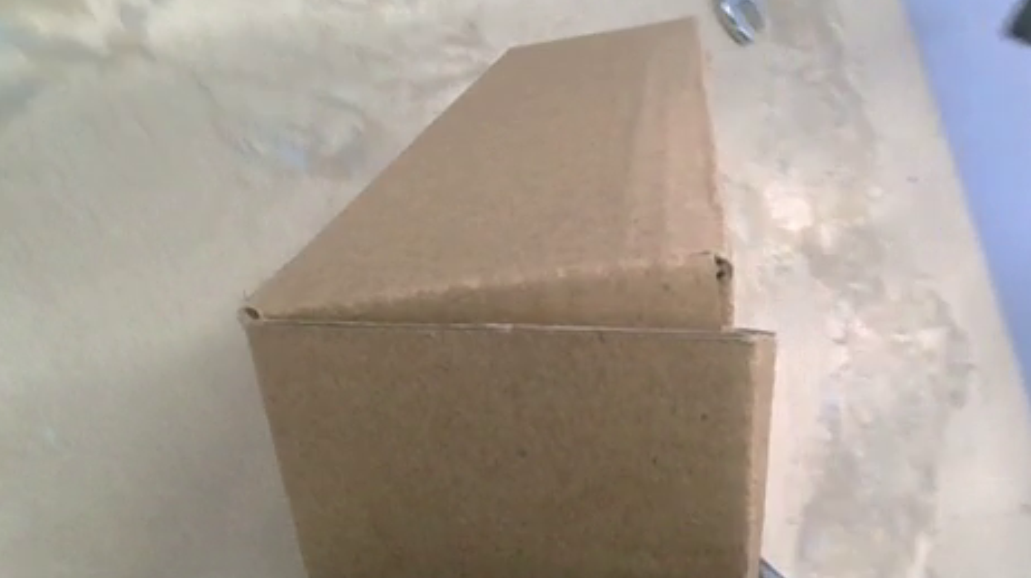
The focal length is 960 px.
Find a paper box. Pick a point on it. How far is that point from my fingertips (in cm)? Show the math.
Where the fingertips would meet: pixel (565, 572), depth: about 14.8 cm
Paper box: pixel (516, 407), depth: about 9.4 cm
Forward = object depth - fingertip depth = 9.4 - 14.8 = -5.4 cm
Right of the fingertips: about -0.2 cm
Down from the fingertips: about -2.5 cm
Distance = sqrt(forward^2 + right^2 + down^2) = sqrt((-5.4)^2 + (-0.2)^2 + (-2.5)^2) = 6.0 cm
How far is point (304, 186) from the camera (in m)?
0.277
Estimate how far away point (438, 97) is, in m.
0.320
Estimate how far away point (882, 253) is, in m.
0.532
